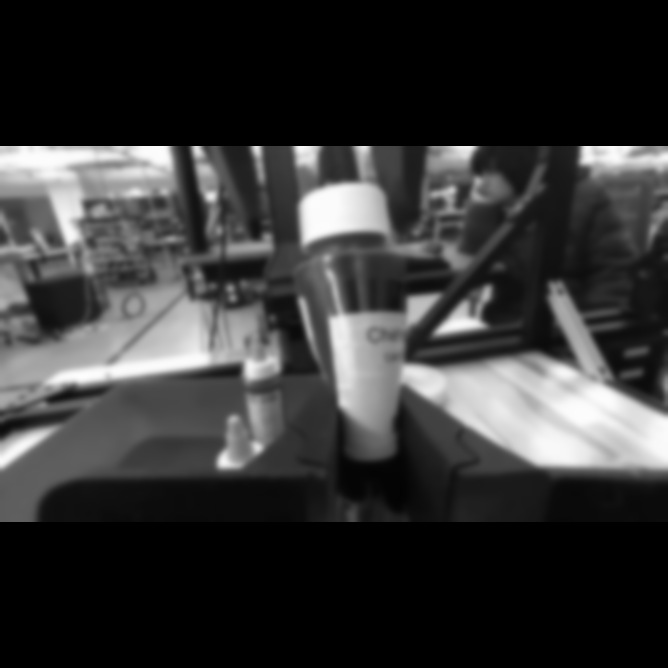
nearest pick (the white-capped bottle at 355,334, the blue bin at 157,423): The white-capped bottle
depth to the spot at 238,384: 35.6 centimetres
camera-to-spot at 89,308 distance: 361.1 centimetres
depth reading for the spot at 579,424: 34.7 centimetres
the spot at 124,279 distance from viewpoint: 488.0 centimetres
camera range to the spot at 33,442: 38.2 centimetres
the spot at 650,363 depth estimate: 54.8 centimetres
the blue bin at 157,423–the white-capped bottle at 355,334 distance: 37.0 centimetres
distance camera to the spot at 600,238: 99.7 centimetres
